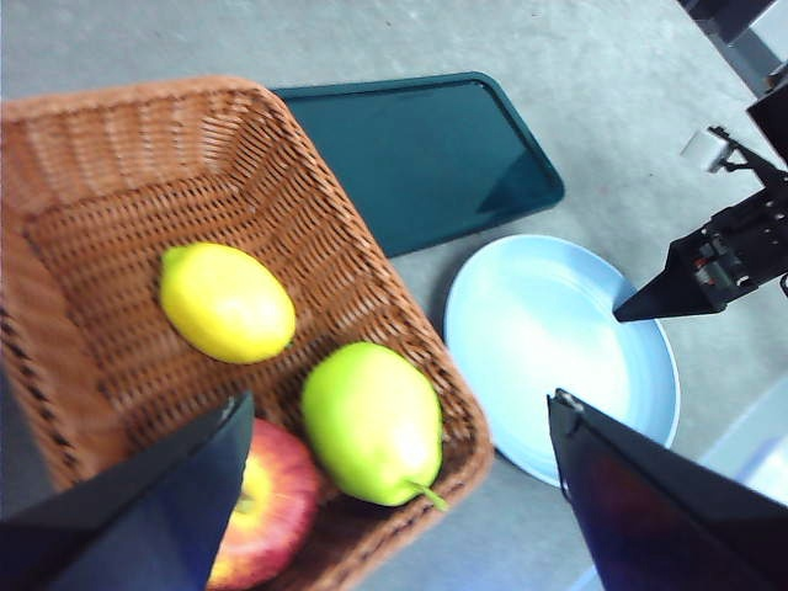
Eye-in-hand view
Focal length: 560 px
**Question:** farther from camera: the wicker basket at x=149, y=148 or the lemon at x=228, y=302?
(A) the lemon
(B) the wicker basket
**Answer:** B

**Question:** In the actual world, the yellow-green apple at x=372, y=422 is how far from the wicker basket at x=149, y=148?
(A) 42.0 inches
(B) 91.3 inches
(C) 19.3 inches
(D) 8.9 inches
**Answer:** D

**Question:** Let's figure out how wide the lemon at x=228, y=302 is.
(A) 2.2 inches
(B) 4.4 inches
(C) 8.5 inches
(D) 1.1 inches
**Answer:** A

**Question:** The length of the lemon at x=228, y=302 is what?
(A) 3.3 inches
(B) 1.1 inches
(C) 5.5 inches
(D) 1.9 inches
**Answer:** A

